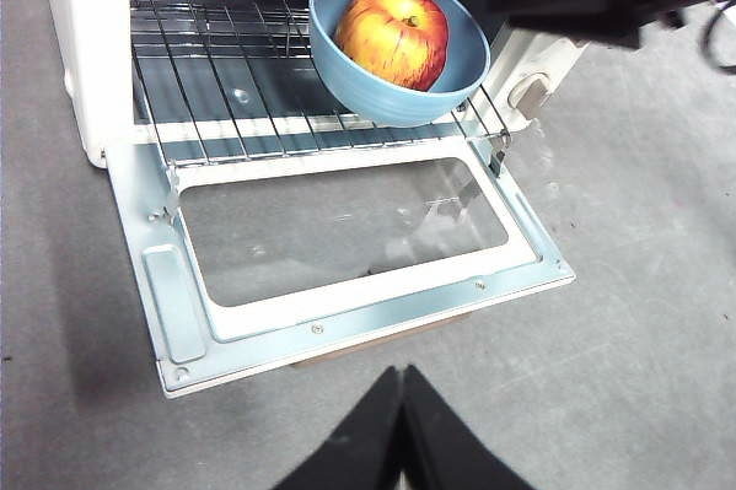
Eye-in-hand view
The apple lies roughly 26 cm from the fingertips.
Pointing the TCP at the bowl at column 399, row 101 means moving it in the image up.
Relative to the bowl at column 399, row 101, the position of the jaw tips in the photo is lower.
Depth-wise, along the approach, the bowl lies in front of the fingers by 23 cm.
